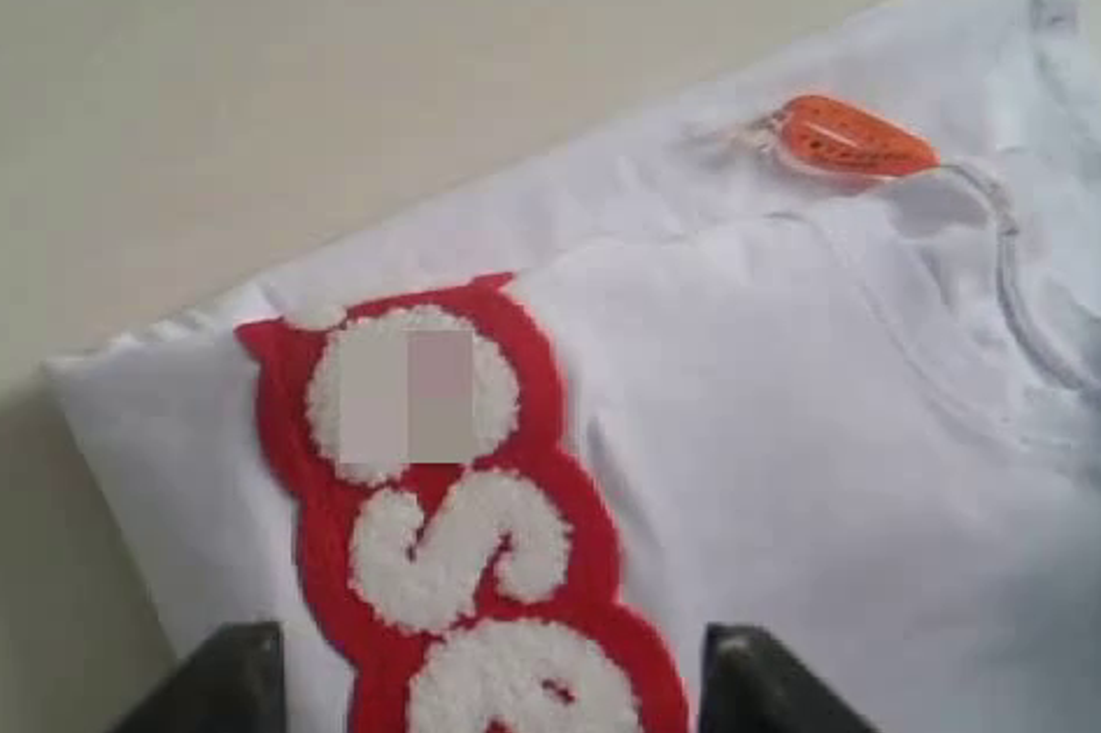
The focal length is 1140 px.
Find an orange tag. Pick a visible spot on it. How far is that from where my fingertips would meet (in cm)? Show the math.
Where the fingertips would meet: at (504, 707), depth ≈ 12.0 cm
Orange tag: at (848, 136), depth ≈ 35.8 cm
Ahead = object depth - fingertip depth = 35.8 - 12.0 = 23.8 cm
Right of the fingertips ≈ 11.0 cm
Down from the fingertips ≈ -11.5 cm
Straight-line distance = √(ahead² + right² + down²) = √(23.8² + 11.0² + (-11.5)²) = 28.6 cm
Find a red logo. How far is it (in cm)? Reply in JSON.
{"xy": [459, 573], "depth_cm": 24.4}
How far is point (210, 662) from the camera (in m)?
0.105
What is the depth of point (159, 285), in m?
0.299
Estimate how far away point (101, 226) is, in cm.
30.1
